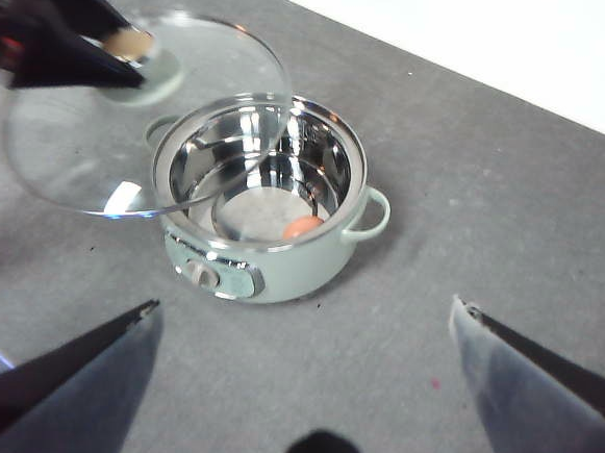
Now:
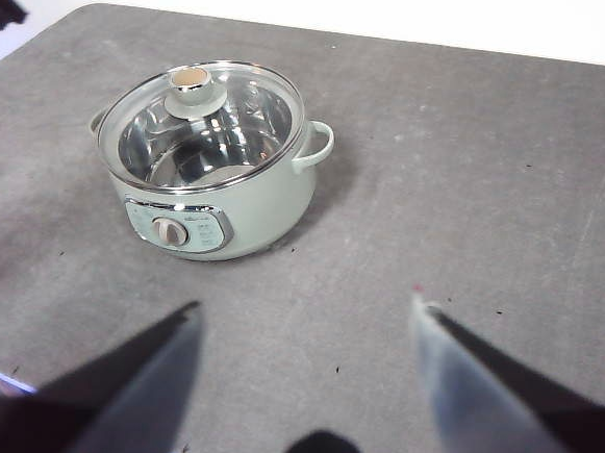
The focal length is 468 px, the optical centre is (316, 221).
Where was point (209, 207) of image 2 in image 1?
[246, 263]
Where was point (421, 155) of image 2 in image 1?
[472, 230]
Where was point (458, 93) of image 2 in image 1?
[528, 164]
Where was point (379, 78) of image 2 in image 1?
[449, 124]
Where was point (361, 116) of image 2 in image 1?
[421, 166]
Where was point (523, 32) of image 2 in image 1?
out of view
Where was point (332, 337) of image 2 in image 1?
[338, 417]
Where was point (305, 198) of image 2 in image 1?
[344, 260]
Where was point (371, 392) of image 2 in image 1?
out of view
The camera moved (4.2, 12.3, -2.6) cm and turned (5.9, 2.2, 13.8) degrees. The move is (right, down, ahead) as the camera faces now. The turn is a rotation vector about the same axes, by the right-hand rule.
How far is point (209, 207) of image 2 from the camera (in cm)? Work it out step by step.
Same point in image 1: (246, 263)
Lens distortion: small
Without the rotation = (246, 263) rotated by (-5.9, -2.2, -13.8) degrees = (245, 330)
Shift in y = 330 − 207 = 123 px
Pixels from centre = 330 − 221 = 109 px
Depth = (focal length × move down − pixels from centre × move ahead) ÷ shift = (468 × 12.3 − 109 × (-2.6)) ÷ 123 = (5756.4 − (-283.4)) ÷ 123 = 6039.8 ÷ 123 = 49.1 cm
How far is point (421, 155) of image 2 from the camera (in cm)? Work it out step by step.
Same point in image 1: (472, 230)
Lens distortion: small
Without the rotation = (472, 230) rotated by (-5.9, -2.2, -13.8) degrees = (456, 242)
Shift in y = 242 − 155 = 87 px
Pixels from centre = 242 − 221 = 21 px
Depth = (focal length × move down − pixels from centre × move ahead) ÷ shift = (468 × 12.3 − 21 × (-2.6)) ÷ 87 = (5756.4 − (-54.6)) ÷ 87 = 5811 ÷ 87 = 66.8 cm
